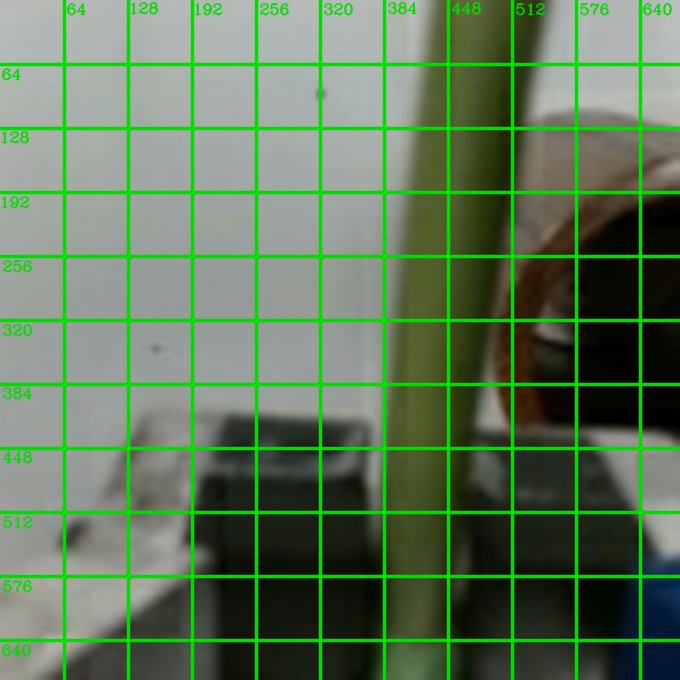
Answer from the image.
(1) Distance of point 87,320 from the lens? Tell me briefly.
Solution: It's about 35 cm away.
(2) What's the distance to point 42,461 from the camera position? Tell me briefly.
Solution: Around 37 cm.
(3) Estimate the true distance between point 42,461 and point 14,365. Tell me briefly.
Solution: Approximately 4 cm.
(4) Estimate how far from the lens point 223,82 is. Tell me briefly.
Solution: 32 cm or so.
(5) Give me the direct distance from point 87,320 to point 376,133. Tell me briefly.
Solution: I get 14 cm.
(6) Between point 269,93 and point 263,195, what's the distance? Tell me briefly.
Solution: Roughly 4 cm in a straight line.
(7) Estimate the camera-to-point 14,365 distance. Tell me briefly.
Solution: Roughly 36 cm from the viewpoint.
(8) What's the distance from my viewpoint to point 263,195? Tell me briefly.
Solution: It's about 33 cm away.
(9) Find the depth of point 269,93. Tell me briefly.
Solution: Somewhere near 32 cm.
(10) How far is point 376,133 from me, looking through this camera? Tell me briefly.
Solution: 32 cm, roughly.
